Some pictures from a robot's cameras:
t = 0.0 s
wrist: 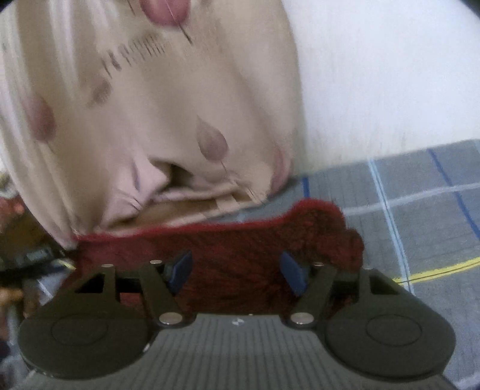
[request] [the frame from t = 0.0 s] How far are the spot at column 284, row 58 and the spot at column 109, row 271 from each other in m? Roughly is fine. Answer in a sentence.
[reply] A straight line from the spot at column 284, row 58 to the spot at column 109, row 271 would be 0.30 m long.
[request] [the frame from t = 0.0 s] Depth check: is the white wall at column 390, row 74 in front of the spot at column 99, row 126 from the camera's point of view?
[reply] yes
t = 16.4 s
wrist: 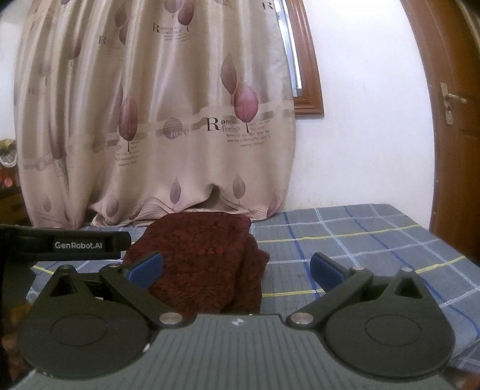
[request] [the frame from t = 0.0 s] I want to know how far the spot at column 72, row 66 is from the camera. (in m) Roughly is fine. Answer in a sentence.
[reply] Relative to the camera, the spot at column 72, row 66 sits at a depth of 0.35 m.
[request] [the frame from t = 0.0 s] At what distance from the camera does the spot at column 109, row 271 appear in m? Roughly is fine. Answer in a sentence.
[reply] The spot at column 109, row 271 appears at a camera distance of 0.08 m.
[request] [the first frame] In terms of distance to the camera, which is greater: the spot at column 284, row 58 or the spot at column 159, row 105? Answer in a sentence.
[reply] Of the spot at column 284, row 58 and the spot at column 159, row 105, the camera is farther from the spot at column 159, row 105.
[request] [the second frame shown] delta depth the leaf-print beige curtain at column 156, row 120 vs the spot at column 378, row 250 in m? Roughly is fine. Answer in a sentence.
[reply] The distance from the camera to the leaf-print beige curtain at column 156, row 120 exceeds that to the spot at column 378, row 250 by 0.35 m.
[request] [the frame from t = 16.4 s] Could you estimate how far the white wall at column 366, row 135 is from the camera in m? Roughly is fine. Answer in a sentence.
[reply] The range from the camera to the white wall at column 366, row 135 is 0.66 m.
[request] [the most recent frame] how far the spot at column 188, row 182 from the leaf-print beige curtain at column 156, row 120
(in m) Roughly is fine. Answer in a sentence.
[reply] A straight line from the spot at column 188, row 182 to the leaf-print beige curtain at column 156, row 120 would be 0.26 m long.
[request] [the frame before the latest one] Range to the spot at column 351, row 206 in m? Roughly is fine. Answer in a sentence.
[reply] Measured from the camera, the spot at column 351, row 206 is 0.25 m away.
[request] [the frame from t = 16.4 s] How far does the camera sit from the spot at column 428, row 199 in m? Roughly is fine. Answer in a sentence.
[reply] Looking through the camera, the spot at column 428, row 199 is about 0.64 m away.
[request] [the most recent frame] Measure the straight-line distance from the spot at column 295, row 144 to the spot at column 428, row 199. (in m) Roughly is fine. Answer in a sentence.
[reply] The actual distance between the spot at column 295, row 144 and the spot at column 428, row 199 is close to 0.60 m.
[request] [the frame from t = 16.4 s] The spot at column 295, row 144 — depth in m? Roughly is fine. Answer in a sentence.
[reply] As far as I can tell, the spot at column 295, row 144 is 0.70 m from the camera.
